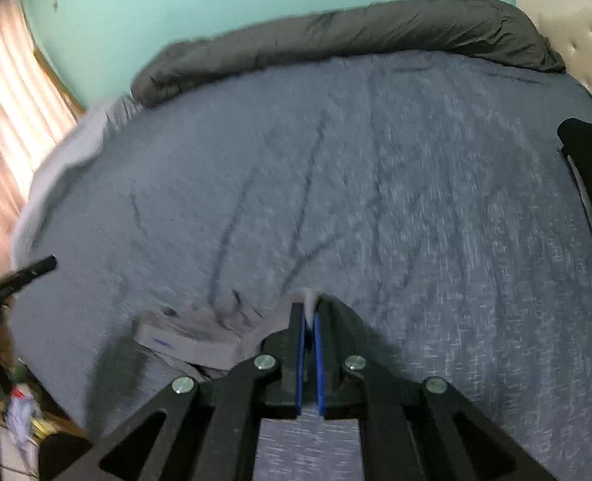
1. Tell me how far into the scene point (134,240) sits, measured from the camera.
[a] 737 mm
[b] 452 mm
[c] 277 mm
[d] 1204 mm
[b] 452 mm
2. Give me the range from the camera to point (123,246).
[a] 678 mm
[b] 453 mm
[b] 453 mm
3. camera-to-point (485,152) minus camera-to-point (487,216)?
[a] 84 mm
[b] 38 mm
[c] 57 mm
[c] 57 mm
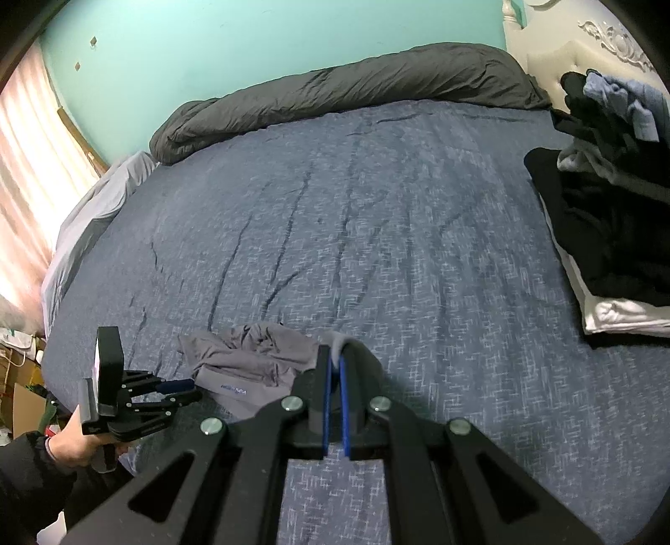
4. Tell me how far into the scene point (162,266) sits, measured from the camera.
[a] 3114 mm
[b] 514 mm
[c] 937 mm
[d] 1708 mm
[b] 514 mm
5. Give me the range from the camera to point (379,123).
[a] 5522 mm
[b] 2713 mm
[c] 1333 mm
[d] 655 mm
[d] 655 mm
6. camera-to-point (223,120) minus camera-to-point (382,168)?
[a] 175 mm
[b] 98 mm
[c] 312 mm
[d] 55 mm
[c] 312 mm
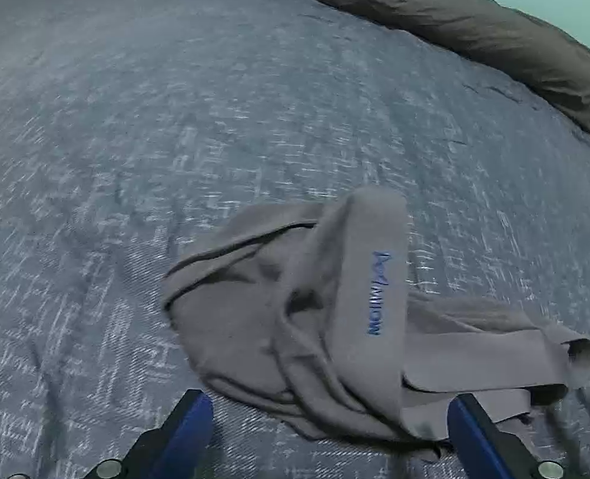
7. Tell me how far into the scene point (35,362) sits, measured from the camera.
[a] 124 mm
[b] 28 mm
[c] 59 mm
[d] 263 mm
[a] 124 mm
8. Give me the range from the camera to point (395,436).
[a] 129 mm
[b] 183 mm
[a] 129 mm
